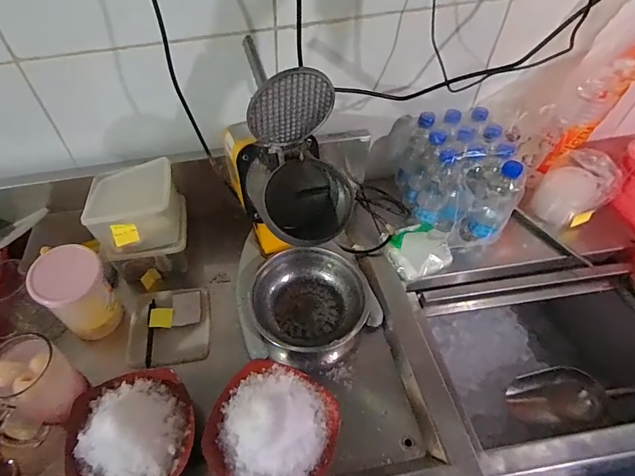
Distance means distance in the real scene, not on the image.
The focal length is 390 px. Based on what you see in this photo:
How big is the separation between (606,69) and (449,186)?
1.186 ft

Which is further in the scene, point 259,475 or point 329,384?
point 329,384

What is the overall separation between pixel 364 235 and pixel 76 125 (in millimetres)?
594

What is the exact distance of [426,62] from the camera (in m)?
0.741

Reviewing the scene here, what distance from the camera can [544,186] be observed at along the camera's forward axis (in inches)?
33.82

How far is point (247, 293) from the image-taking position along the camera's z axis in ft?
2.214

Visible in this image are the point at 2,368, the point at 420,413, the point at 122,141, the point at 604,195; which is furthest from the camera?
the point at 604,195

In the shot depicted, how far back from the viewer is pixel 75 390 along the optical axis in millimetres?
547

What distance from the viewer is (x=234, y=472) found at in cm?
50.6

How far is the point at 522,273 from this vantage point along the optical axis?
82.5 cm

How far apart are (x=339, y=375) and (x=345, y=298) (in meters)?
0.141

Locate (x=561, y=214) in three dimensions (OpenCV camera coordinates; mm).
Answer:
(492, -48, 859)

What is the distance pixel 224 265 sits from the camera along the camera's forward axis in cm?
93.2

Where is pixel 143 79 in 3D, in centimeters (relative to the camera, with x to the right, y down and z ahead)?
(-29.2, -26.5, 63.5)

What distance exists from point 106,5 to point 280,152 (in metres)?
0.346

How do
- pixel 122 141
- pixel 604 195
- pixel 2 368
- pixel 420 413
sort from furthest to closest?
pixel 604 195 > pixel 122 141 > pixel 420 413 > pixel 2 368

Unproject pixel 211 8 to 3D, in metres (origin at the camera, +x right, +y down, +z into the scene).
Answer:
(-0.156, -0.335, 0.564)

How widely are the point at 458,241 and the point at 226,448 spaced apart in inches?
22.48

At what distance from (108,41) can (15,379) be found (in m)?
0.505

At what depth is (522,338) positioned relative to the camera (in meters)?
0.961

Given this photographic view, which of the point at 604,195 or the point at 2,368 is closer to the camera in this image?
the point at 2,368

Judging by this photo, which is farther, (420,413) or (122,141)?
(122,141)

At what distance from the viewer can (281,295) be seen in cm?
72.6
